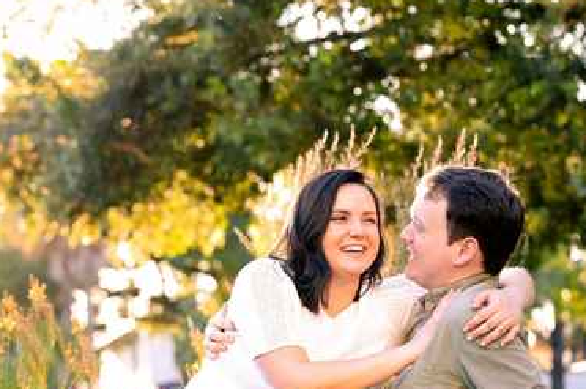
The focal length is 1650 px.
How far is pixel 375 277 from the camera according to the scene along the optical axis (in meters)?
6.54

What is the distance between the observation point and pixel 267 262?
6.44m

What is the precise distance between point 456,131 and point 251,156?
6.49ft

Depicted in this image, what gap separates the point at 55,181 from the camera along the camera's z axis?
17.2m

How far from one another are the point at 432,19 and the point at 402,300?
380 inches

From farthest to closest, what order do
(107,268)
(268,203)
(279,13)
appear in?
(107,268) → (279,13) → (268,203)

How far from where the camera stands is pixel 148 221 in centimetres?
1922

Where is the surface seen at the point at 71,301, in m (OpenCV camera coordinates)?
(-5.77, 2.79, 42.78)

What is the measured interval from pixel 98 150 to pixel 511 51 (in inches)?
181

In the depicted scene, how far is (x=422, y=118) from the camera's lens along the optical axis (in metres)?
16.5

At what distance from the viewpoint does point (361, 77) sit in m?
16.2

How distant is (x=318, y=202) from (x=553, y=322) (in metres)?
42.1

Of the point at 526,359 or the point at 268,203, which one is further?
the point at 268,203

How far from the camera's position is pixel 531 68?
14.6 m

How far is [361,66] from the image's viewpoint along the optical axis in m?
16.2

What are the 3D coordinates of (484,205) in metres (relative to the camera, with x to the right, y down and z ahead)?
(0.72, 0.04, 6.23)

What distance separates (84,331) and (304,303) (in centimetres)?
499

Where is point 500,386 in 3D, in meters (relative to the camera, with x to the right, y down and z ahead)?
(0.75, 0.70, 6.00)

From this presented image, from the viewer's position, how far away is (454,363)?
6.13 meters

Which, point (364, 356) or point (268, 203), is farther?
point (268, 203)

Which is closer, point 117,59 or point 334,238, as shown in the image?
point 334,238

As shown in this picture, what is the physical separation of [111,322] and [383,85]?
2704 centimetres

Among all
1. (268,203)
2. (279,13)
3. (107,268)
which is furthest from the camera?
(107,268)
